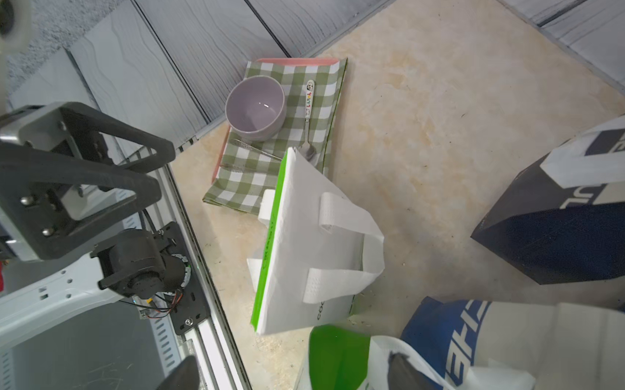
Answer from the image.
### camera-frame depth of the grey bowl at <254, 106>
19.5 inches.

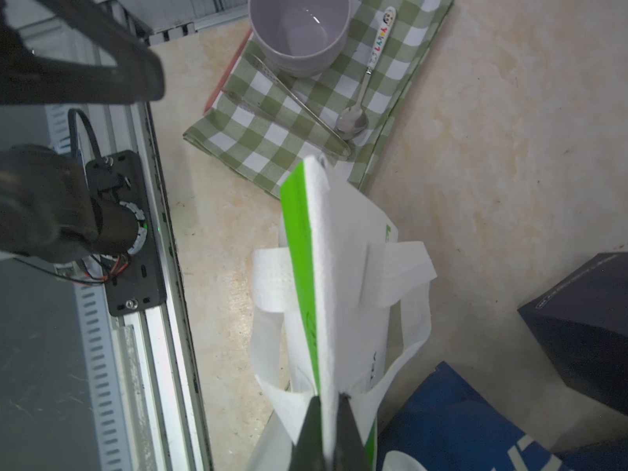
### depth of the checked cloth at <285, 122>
13.7 inches.

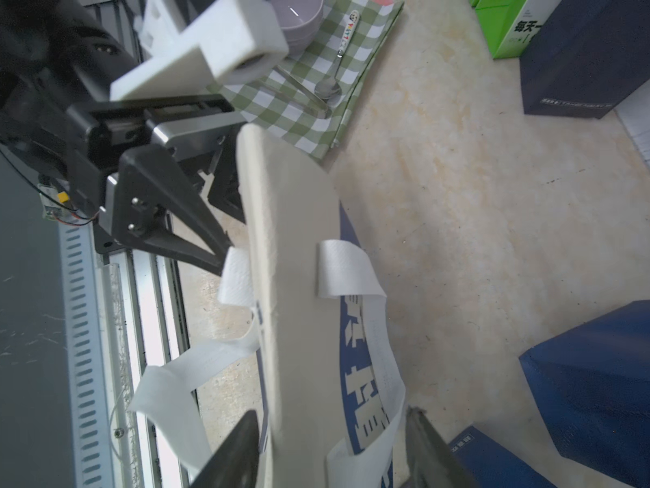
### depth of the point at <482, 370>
12.5 inches.

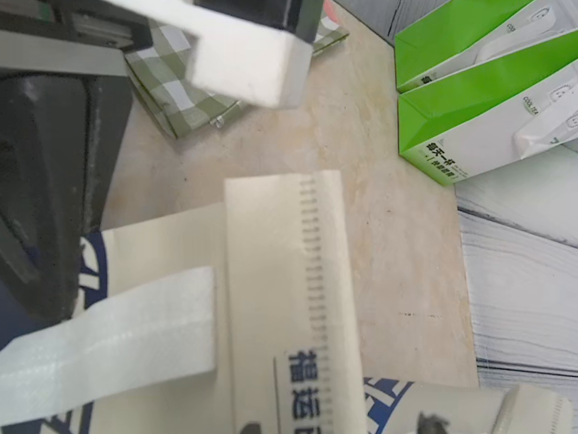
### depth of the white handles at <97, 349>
5.4 inches.

